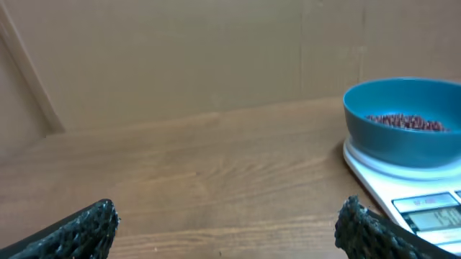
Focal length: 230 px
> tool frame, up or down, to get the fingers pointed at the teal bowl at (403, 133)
Down
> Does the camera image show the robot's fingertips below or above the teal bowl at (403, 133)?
Below
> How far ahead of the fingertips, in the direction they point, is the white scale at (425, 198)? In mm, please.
132 mm
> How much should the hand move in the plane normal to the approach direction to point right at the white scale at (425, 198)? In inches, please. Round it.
9 in to the right, 4 in down
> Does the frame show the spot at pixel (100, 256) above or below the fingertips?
Below
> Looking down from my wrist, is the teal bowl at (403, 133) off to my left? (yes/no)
No
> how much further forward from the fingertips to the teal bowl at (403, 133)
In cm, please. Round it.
16 cm
